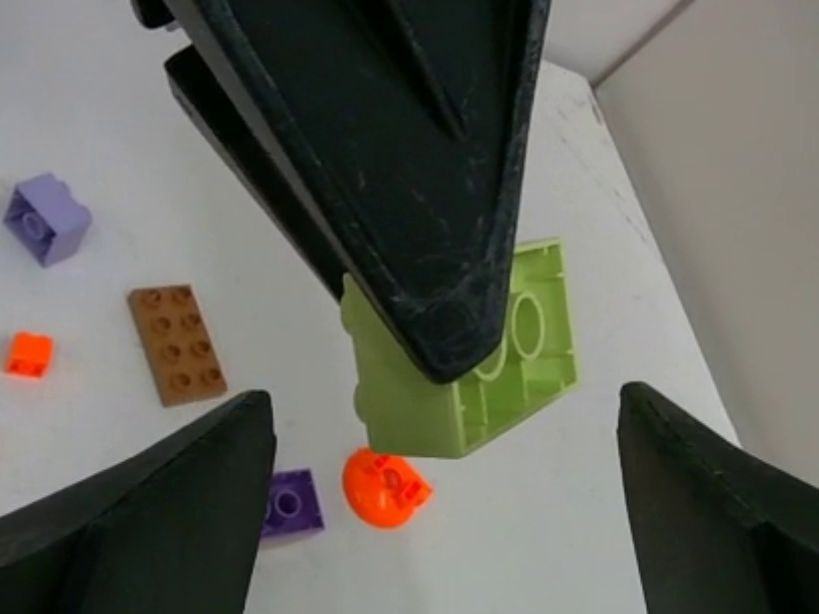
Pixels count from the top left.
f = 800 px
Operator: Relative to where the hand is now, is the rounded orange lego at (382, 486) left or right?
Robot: The answer is left.
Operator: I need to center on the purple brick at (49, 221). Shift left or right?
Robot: Easy: left.
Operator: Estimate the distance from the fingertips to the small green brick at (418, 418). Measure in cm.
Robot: It measures 2.2 centimeters.
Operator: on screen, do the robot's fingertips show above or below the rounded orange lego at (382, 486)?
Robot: The robot's fingertips appear above the rounded orange lego at (382, 486) in the camera image.
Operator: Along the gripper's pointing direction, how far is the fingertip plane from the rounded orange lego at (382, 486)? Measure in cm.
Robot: 12.0 centimeters forward.
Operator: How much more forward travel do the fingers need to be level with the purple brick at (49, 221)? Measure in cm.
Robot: About 18.6 centimeters along the axis.
